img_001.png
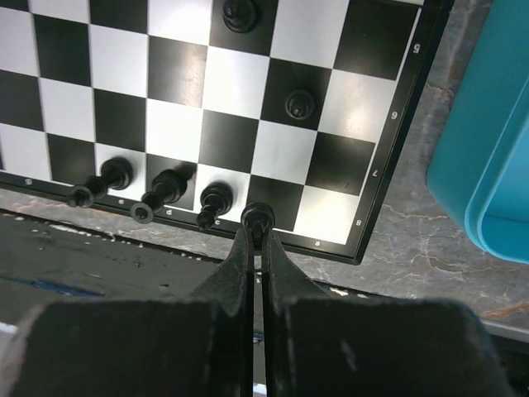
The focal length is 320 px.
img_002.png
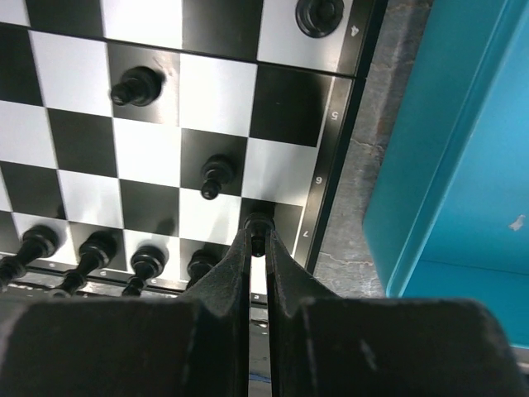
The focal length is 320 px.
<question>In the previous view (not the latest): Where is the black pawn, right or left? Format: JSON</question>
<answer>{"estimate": "left"}</answer>
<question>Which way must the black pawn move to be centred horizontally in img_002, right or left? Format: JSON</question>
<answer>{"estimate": "right"}</answer>
